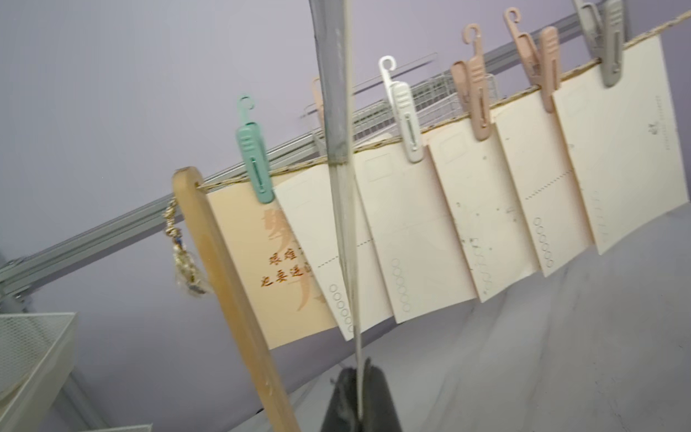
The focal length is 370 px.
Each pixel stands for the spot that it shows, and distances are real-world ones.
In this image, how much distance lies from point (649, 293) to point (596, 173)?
44.1cm

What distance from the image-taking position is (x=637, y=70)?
0.814 ft

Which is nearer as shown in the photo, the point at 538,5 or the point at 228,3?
the point at 228,3

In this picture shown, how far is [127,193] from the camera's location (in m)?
0.579

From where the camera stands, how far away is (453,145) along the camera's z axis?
265 mm

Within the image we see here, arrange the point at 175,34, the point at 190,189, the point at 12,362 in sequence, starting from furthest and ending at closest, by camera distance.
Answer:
the point at 175,34 > the point at 12,362 > the point at 190,189

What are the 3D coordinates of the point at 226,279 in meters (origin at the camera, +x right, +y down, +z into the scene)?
(-0.089, 0.044, 0.294)

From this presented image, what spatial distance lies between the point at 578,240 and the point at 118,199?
0.600 m

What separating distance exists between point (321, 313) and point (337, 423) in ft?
0.825

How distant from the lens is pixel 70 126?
534mm

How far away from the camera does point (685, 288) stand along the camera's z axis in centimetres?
55.9

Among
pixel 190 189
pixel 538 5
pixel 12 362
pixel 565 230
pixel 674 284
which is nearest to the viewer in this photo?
pixel 190 189

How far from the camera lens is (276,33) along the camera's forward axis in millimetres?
560

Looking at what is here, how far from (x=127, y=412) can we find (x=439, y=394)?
20.34 inches

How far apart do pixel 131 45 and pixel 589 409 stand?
763 mm

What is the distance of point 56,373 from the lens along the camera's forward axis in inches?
15.24

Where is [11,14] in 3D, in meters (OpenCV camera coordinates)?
(-0.426, -0.244, 0.478)

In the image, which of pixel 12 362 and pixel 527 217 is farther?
pixel 12 362

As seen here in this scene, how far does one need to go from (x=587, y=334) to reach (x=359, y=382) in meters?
0.614

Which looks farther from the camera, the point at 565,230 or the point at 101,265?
the point at 101,265

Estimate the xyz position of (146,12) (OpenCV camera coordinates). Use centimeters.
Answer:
(-27.6, -26.8, 51.2)

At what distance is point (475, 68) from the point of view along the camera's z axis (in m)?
0.246

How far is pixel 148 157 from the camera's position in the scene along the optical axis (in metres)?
0.571
